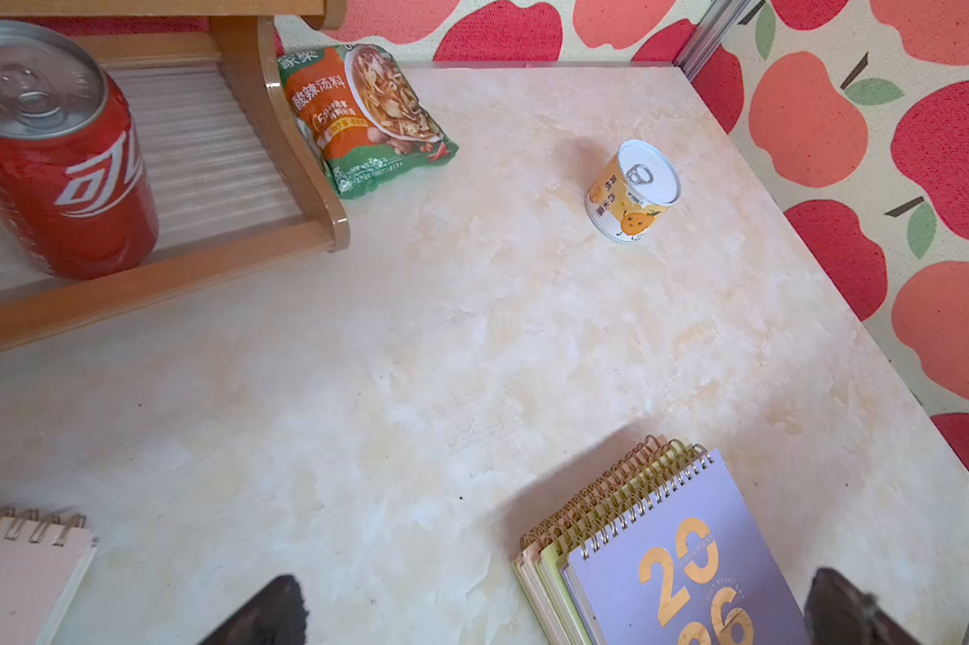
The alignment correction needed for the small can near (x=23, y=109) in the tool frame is 20.5 cm to the left and 6.8 cm up.
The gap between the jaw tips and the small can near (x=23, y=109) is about 26.0 cm.
